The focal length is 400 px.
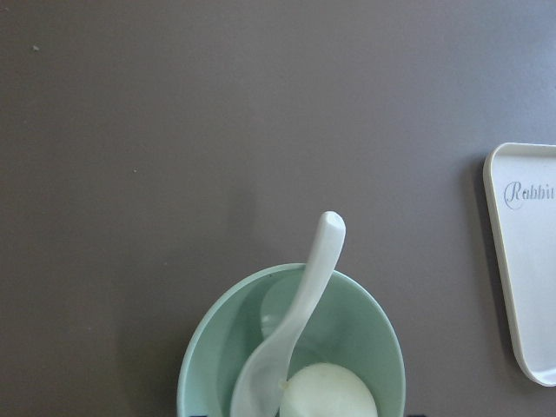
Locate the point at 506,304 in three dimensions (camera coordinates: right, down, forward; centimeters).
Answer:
(20.4, 8.4, 36.0)

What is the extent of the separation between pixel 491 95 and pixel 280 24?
22.8 centimetres

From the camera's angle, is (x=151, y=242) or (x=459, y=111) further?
(x=459, y=111)

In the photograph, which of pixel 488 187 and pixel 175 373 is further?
pixel 488 187

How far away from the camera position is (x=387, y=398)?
25.1cm

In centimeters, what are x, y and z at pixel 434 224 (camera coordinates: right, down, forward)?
(13.4, 1.2, 34.7)

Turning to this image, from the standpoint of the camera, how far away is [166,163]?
0.884 ft

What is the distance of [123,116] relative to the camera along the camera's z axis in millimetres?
264

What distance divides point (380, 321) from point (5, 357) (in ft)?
0.71

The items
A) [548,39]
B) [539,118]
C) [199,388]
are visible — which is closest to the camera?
[199,388]

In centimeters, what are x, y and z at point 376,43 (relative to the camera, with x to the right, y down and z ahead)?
(8.7, -14.8, 35.7)

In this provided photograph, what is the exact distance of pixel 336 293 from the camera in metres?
0.26

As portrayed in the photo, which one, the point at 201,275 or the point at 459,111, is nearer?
the point at 201,275

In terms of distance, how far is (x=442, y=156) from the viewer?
1.193ft

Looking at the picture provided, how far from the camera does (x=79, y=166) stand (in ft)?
0.82

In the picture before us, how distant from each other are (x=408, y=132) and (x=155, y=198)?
0.22 m

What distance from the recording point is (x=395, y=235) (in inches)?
12.96

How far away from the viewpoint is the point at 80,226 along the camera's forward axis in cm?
24.4

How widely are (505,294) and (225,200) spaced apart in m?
0.27

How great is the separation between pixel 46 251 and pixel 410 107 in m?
0.30

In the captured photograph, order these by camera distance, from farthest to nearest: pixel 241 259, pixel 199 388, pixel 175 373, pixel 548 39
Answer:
pixel 548 39, pixel 241 259, pixel 175 373, pixel 199 388

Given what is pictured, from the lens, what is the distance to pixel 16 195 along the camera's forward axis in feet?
0.77

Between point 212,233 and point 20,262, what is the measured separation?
0.11 m
